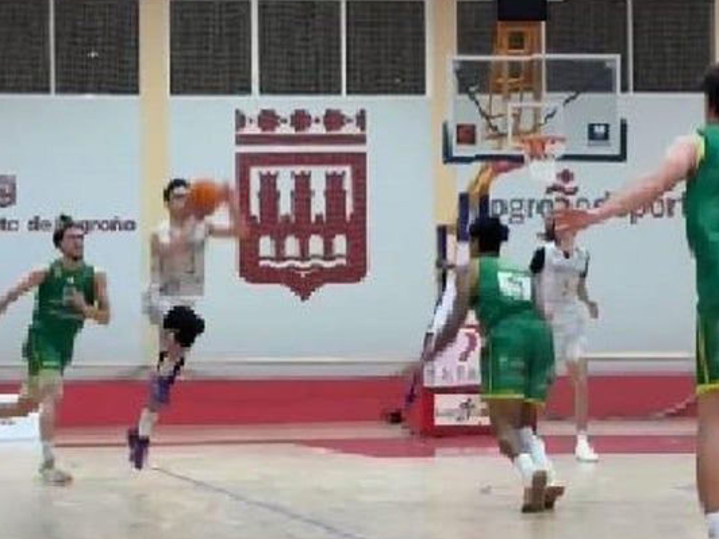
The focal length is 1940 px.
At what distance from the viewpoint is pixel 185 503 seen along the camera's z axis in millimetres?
12062

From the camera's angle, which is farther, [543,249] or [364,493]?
[543,249]

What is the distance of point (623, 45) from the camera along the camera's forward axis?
27269 mm

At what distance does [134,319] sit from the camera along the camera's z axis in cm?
2686

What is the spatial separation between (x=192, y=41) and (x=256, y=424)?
541cm

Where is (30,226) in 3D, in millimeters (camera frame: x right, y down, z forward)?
(-4508, -592, 26741)

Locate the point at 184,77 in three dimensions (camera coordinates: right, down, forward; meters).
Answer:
(-2.41, -2.64, 26.87)

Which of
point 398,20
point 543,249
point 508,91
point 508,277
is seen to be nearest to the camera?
point 508,277

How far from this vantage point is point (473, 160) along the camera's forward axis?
23.1 meters

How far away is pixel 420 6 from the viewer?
2715 centimetres

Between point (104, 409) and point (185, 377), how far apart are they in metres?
1.34

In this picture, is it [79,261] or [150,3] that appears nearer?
[79,261]

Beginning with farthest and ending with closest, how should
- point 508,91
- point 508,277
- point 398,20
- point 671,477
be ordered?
1. point 398,20
2. point 508,91
3. point 671,477
4. point 508,277

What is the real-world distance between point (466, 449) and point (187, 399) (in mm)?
7879

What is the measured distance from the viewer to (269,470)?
1547cm

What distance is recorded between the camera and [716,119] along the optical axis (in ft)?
23.3

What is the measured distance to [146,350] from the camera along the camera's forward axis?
26.7 m

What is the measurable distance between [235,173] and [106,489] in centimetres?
1373

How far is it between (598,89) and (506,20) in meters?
1.63

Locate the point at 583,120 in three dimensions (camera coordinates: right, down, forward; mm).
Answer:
(2683, -1784, 23244)

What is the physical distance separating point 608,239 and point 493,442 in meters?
8.37

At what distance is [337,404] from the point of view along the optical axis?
26057 millimetres

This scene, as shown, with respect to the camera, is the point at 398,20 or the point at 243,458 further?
the point at 398,20
